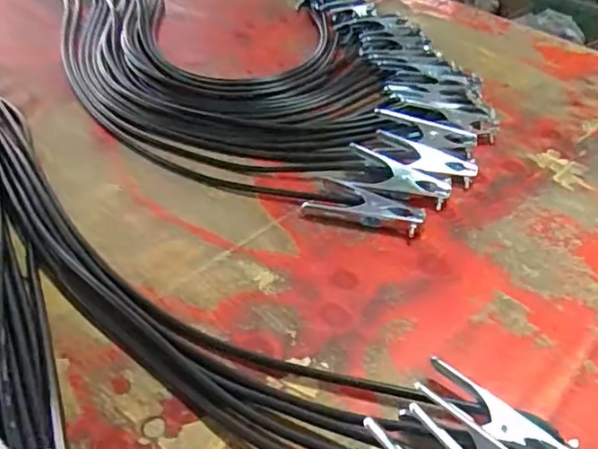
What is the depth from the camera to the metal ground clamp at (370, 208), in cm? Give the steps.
Edges: (304, 200), (424, 223)
True size parallel to the image plane ≈ 14.0 cm
Apparent size = √((424 - 304)² + (223 - 200)²) = 122 px
Focal length ≈ 570 px
Distance from the camera = focal length × true size / apparent size = 570 × 14.0 / 122 = 65.4 cm
